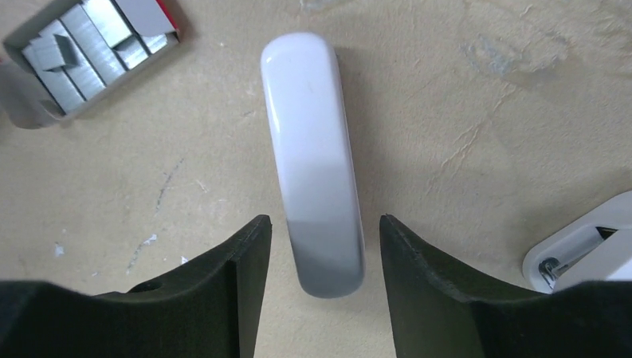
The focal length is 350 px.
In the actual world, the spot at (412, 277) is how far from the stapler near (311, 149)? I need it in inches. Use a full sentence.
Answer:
A straight line from the spot at (412, 277) to the stapler near (311, 149) would be 2.4 in long.
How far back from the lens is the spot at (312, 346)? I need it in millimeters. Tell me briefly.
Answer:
The depth of the spot at (312, 346) is 192 mm.
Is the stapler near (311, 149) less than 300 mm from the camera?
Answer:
yes
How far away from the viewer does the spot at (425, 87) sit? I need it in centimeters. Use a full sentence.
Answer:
The spot at (425, 87) lies at roughly 15.8 cm from the camera.
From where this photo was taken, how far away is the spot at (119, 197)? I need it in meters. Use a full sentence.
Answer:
From where the picture was taken, the spot at (119, 197) is about 0.183 m away.
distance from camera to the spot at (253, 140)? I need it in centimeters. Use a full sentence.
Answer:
Relative to the camera, the spot at (253, 140) sits at a depth of 17.0 cm.
